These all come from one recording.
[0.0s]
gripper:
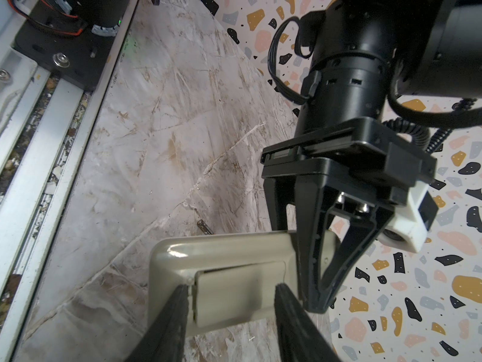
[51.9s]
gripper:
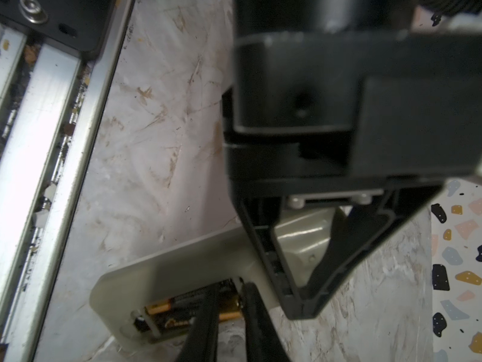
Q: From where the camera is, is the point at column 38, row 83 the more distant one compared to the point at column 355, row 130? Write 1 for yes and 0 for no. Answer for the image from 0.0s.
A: 1
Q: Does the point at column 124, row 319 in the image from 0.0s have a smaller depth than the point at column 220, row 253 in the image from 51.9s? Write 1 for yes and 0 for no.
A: 0
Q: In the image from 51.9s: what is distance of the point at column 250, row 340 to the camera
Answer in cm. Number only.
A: 7.7
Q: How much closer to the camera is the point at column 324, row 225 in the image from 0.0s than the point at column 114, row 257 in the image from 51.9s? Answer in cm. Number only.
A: 2.7
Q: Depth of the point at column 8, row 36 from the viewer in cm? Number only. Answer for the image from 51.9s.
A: 12.4
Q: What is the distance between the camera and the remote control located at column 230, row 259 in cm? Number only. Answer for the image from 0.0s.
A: 11.3
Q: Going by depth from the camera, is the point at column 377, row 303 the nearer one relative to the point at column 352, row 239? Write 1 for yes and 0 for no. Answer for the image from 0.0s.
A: 0
